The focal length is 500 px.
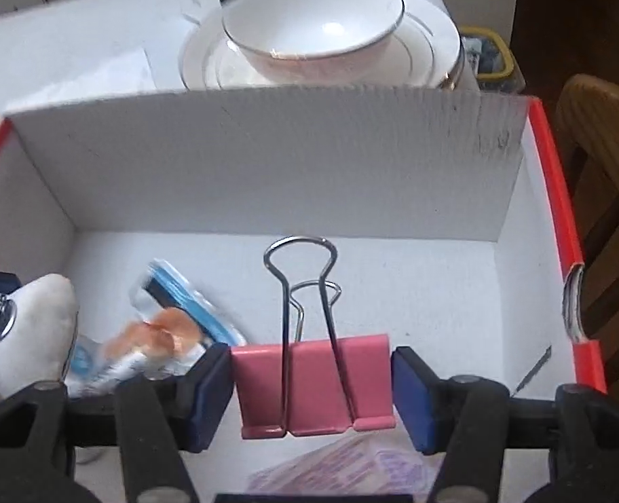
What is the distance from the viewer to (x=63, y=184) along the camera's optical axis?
11.01 inches

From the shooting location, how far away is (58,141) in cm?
25.1

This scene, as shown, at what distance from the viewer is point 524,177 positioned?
0.216m

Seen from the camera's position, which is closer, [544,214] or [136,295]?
[544,214]

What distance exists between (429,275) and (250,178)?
112 mm

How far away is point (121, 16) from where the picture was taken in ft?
1.653

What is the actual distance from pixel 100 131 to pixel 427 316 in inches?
7.80

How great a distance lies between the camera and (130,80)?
41.9cm

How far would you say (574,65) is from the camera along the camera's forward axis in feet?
4.948

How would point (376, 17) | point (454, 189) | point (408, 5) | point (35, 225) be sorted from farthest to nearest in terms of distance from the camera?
point (408, 5) > point (376, 17) > point (35, 225) > point (454, 189)

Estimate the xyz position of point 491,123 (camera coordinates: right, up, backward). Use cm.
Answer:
(8.2, 5.7, -21.4)

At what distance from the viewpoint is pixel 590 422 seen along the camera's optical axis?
8.0cm

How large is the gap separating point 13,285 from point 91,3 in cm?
51.3

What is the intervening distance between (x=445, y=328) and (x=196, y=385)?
0.176 metres

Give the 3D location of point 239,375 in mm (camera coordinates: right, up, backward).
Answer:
(-21, -37, -146)

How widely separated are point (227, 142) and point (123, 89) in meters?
0.226

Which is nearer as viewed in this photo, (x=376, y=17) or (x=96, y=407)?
(x=96, y=407)

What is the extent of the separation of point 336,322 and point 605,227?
0.279 meters

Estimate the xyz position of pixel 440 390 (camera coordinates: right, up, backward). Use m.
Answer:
(0.028, -0.030, -0.105)

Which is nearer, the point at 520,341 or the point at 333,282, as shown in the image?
the point at 520,341

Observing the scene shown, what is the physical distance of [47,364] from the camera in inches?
6.13

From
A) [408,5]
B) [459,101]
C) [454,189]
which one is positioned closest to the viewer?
[459,101]

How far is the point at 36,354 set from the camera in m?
0.154
